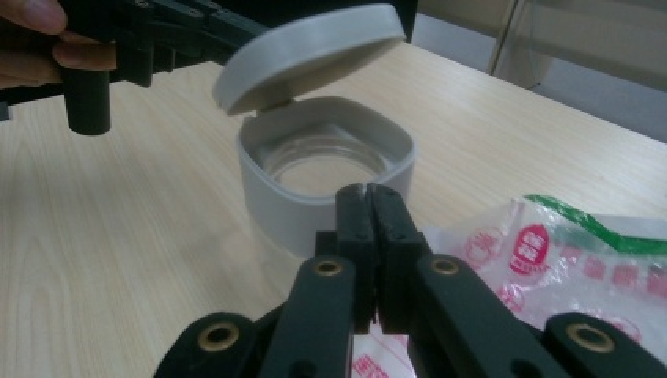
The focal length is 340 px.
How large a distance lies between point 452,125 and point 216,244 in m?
0.271

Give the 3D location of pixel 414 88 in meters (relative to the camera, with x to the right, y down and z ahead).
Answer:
(0.104, -0.126, 0.433)

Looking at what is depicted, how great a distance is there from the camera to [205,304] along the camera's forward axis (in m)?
0.206

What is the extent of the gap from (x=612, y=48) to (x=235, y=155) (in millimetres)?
1463

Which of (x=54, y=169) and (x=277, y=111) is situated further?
(x=54, y=169)

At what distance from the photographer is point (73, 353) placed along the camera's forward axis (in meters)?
0.183

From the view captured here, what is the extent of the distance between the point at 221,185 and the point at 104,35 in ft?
0.494

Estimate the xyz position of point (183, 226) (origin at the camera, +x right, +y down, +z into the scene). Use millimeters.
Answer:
(-110, 28, 252)

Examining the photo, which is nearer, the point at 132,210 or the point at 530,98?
the point at 132,210

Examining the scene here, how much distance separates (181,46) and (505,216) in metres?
0.191

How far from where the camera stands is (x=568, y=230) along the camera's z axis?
7.19 inches

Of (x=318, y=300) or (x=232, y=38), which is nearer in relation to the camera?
(x=318, y=300)

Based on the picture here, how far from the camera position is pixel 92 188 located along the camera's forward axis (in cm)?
28.0

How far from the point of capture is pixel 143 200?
27.1 centimetres

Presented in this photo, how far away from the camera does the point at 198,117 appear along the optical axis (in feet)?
1.203

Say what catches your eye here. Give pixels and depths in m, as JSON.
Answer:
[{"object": "tub", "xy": [327, 178], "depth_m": 0.298}]

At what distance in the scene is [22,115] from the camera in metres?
0.361

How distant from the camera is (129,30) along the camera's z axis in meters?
0.153
